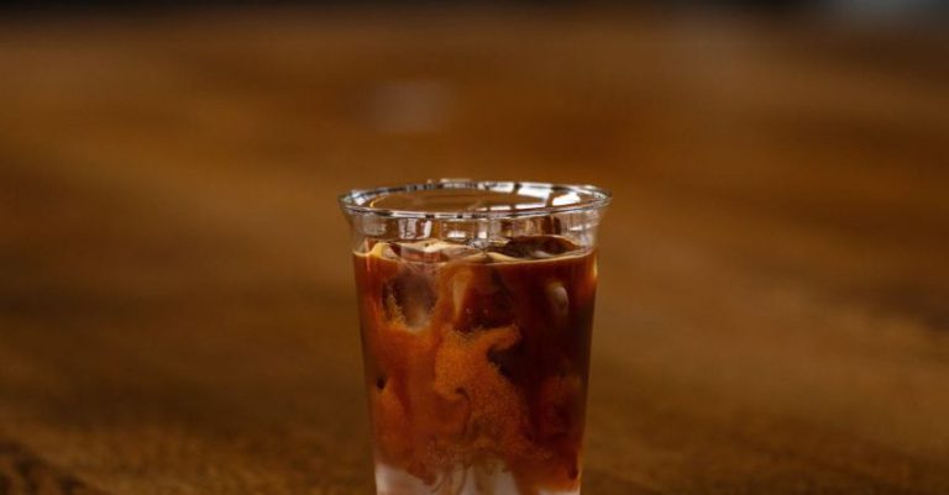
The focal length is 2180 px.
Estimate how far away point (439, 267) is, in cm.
65.8
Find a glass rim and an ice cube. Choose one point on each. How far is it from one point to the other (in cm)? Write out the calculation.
Glass rim: pixel (370, 194), depth ~ 70.1 cm
Ice cube: pixel (434, 251), depth ~ 65.9 cm
Gap in the image plane ~ 2.8 cm
Depth gap = 70.1 - 65.9 = 4.2 cm
Total distance = sqrt(gap in the image plane**2 + depth gap**2) = sqrt(2.8**2 + 4.2**2) = 5.0 cm
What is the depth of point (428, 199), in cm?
72.5
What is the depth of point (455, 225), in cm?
65.6
